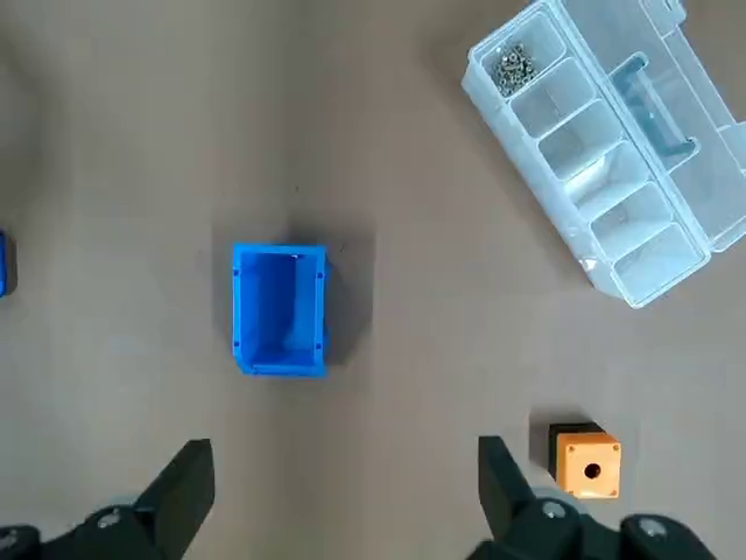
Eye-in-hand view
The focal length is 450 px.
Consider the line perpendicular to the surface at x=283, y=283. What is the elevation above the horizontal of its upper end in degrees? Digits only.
81
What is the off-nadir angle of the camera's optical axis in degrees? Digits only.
7
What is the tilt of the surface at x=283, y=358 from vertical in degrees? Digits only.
17
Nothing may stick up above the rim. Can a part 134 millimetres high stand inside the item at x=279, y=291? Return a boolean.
false
